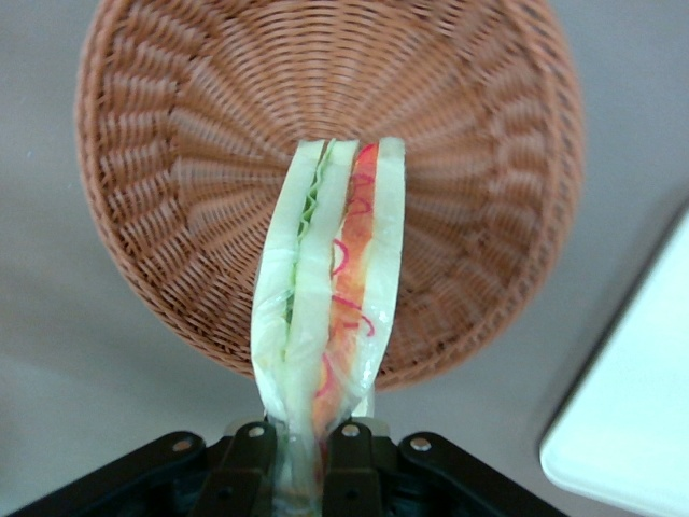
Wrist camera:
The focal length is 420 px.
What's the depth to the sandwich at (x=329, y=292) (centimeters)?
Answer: Around 14.0 cm.
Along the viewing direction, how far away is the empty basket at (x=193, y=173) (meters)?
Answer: Around 0.292 m.
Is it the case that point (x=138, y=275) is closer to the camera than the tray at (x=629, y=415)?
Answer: Yes.
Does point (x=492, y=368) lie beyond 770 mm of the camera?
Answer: No.
